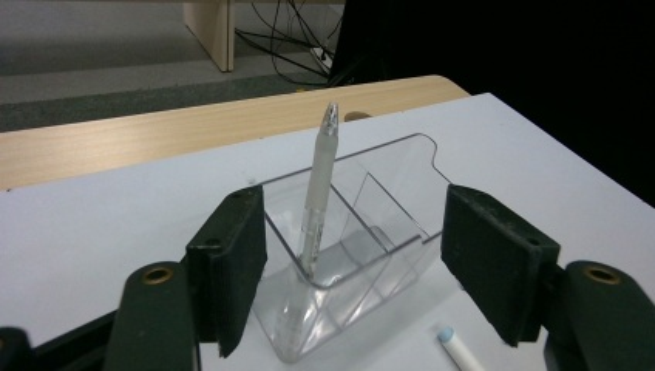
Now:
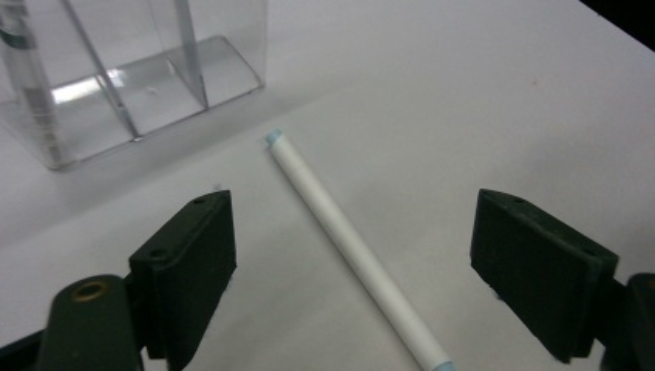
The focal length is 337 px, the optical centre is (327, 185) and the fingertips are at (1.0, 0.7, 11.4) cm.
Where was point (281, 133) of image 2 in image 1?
[453, 331]
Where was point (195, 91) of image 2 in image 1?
[370, 281]
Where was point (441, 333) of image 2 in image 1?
out of view
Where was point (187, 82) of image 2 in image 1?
[362, 270]
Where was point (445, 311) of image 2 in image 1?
out of view
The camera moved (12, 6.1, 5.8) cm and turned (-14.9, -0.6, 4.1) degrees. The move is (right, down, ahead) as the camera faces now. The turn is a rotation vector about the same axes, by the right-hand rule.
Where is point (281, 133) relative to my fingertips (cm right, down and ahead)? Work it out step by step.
Match in image 1: (453, 331)
Lens distortion: small
Without the rotation = (453, 331) rotated by (14.9, 0.6, -4.1) degrees = (455, 227)
Shift in x = 455 - 281 = 174 px
Pixels from centre = 455 - 327 = 128 px
Depth = (focal length * move right - pixels from centre * move ahead) / shift = (337 * 12 - 128 * 5.8) / 174 = (4044 - 742.4) / 174 = 3301.6 / 174 = 19.0 cm
Right of the camera = (x - centre x) * depth / focal length = (281 - 327) * 19.0 / 337 = -2.6 cm
Down from the camera = (y - centre y) * depth / focal length = (133 - 185) * 19.0 / 337 = -2.9 cm
Offset = (right, down, depth) - fingertips = (-2.6, -2.9, 19.0) - (1.0, 0.7, 11.4) = (-3.6, -3.6, 7.6) cm
Between the fingers? no
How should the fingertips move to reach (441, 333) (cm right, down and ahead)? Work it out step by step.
Match in image 1: out of view, so can't triangulate
Depth by eye ≈ 15.9 cm
Right of the camera = (x - centre x) * depth / focal length = (441 - 327) * 15.9 / 337 = 5.4 cm
Down from the camera = (y - centre y) * depth / focal length = (333 - 185) * 15.9 / 337 = 7.0 cm
Offset = (right, down, depth) - fingertips = (5.4, 7.0, 15.9) - (1.0, 0.7, 11.4) = (4.4, 6.3, 4.5) cm
Between the fingers? no
